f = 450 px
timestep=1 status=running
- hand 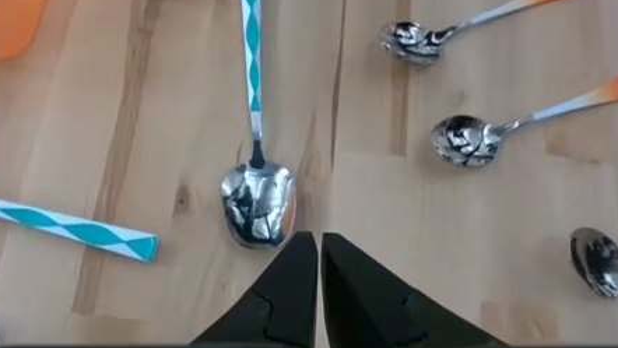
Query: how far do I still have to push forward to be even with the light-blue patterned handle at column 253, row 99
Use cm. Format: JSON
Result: {"estimate_cm": 17.0}
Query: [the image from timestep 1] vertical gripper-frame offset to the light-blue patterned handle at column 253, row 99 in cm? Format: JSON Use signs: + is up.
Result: {"up_cm": 0.4}
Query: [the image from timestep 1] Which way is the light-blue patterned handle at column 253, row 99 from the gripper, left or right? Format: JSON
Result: {"estimate": "left"}
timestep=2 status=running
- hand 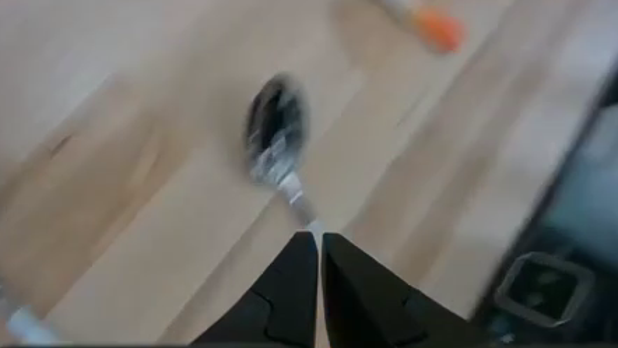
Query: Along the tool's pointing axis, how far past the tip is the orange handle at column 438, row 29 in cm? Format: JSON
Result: {"estimate_cm": 17.0}
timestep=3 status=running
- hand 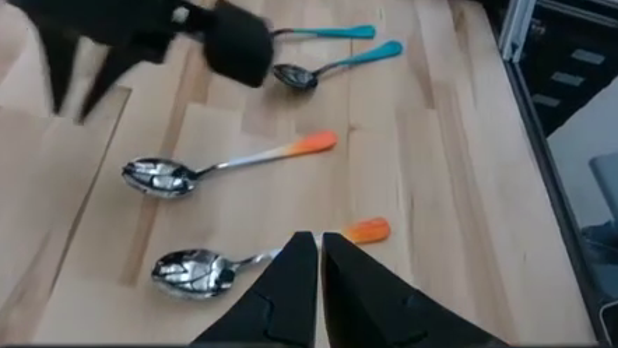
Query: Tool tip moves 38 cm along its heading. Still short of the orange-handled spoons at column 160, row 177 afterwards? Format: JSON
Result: {"estimate": false}
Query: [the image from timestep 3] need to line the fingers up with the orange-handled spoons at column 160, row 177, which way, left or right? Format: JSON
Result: {"estimate": "left"}
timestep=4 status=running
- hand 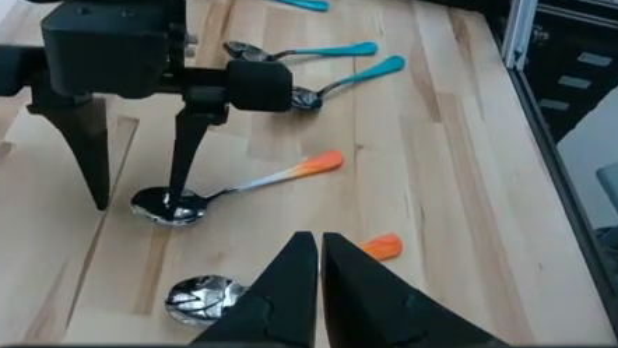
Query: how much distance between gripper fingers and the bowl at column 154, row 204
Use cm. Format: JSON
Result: {"estimate_cm": 20.3}
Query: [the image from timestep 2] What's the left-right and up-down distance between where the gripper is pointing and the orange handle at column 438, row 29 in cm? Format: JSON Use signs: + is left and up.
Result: {"left_cm": -7.9, "up_cm": 4.4}
